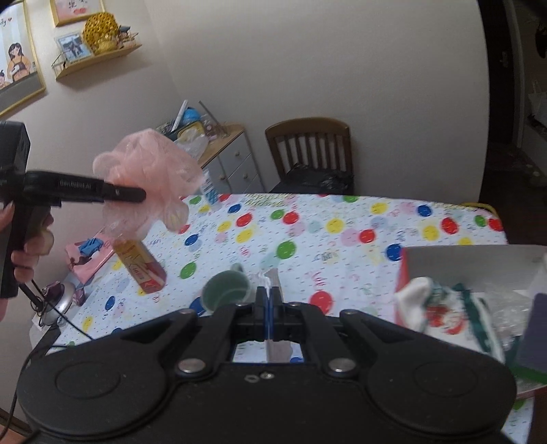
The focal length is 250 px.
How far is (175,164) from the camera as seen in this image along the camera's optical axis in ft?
0.813

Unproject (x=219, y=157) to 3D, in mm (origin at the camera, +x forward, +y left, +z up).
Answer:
(1140, 229, 352)

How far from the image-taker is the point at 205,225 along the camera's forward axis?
71.2cm

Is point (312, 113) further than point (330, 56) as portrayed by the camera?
Yes

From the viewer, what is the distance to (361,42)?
0.820 metres

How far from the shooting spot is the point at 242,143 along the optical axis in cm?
131.3

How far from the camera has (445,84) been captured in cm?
78.3

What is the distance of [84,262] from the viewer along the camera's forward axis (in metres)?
0.740

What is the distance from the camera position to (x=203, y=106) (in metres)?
1.224

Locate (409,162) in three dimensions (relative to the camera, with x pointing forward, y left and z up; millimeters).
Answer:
(1120, -713, 361)

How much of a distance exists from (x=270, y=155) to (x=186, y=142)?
529 mm

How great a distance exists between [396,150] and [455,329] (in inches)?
44.57

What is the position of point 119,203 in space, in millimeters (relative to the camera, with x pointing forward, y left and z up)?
(250, 167, 33)

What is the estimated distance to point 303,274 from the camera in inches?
19.03

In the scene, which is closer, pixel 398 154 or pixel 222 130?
pixel 398 154

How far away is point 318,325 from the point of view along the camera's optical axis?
0.081m

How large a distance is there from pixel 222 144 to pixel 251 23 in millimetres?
641

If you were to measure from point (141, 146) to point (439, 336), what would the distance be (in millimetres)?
373

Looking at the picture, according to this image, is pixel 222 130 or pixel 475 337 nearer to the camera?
pixel 475 337

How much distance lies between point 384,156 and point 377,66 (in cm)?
46.2

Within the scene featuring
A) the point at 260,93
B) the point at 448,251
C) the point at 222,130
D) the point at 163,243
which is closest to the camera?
the point at 448,251

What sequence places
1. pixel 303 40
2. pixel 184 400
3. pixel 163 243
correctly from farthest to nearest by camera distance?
1. pixel 303 40
2. pixel 163 243
3. pixel 184 400

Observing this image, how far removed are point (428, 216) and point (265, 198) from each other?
0.440 metres
